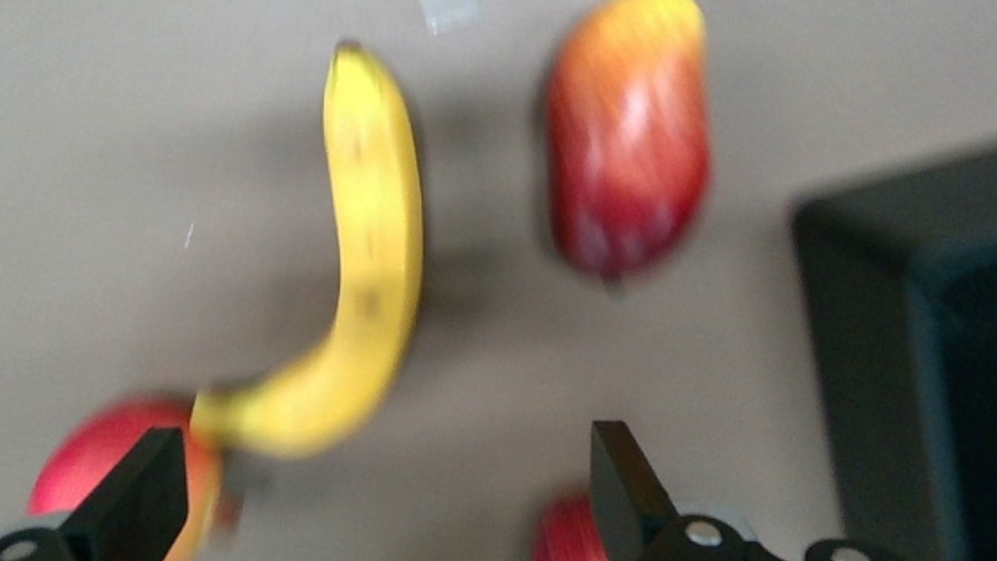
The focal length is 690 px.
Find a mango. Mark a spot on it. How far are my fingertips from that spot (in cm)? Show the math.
Where the fingertips would meet: at (392, 440), depth: about 16.4 cm
Mango: at (626, 130), depth: about 25.6 cm
Ahead = object depth - fingertip depth = 25.6 - 16.4 = 9.2 cm
Right of the fingertips: about 8.1 cm
Down from the fingertips: about -8.1 cm
Straight-line distance = sqrt(ahead^2 + right^2 + down^2) = sqrt(9.2^2 + 8.1^2 + (-8.1)^2) = 14.7 cm
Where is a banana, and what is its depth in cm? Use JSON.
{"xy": [372, 280], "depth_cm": 28.2}
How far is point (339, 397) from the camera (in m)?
0.301
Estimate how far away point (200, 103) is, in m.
0.306
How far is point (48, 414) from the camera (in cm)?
34.0
